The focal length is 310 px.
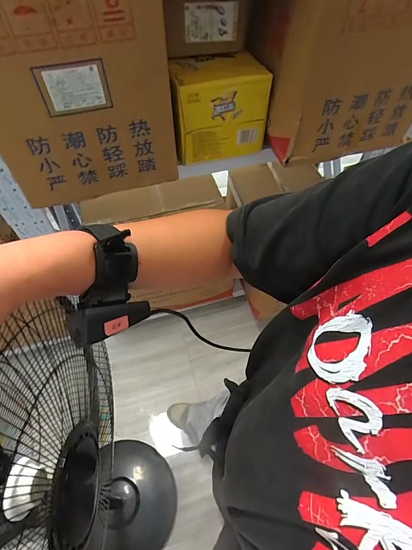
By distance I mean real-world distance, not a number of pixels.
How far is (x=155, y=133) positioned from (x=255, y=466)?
27.20 inches

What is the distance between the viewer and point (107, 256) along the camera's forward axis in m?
0.25

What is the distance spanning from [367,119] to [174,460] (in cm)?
136.3

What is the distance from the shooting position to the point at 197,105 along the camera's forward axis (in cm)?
75.9

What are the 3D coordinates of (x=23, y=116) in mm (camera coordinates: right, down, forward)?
(-362, -315, 618)

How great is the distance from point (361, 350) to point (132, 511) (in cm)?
127.3

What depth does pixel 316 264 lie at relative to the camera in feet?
0.91

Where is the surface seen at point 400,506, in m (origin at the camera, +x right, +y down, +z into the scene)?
(0.120, 0.142, 0.191)

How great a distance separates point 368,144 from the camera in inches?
36.19

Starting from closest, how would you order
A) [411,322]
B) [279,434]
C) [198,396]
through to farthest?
[411,322]
[279,434]
[198,396]

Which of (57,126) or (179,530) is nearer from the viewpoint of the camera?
(57,126)

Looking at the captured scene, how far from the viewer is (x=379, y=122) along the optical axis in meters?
0.86

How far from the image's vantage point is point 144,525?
1.12m

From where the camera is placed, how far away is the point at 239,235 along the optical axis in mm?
318

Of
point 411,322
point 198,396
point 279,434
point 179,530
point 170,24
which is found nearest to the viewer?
point 411,322

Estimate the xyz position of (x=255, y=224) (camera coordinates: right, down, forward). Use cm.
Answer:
(5.0, -5.0, 30.9)

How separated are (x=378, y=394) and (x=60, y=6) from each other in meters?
0.69

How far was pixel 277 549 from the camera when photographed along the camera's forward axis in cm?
27.4

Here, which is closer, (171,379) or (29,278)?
(29,278)

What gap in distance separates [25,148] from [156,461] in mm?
1181

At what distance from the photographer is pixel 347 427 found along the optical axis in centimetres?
22.5

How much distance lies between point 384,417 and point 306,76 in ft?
3.16
